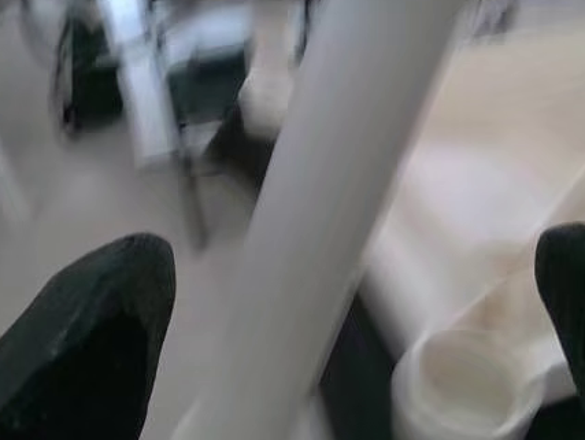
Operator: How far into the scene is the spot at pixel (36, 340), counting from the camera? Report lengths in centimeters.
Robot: About 6.6cm from the camera.
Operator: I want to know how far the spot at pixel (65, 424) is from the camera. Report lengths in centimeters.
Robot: About 6.6cm from the camera.
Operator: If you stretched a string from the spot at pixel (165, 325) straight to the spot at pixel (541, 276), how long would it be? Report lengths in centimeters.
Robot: Estimated: 6.8cm.
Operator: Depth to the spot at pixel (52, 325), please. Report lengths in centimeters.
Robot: It's 6.8cm away.
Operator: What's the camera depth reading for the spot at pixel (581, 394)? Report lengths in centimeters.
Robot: Somewhere near 8.6cm.
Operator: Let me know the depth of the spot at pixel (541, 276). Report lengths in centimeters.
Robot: It's about 10.0cm away.
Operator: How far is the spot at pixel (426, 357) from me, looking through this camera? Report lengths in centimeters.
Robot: Close to 25.3cm.
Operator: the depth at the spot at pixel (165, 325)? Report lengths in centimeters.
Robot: 9.9cm.
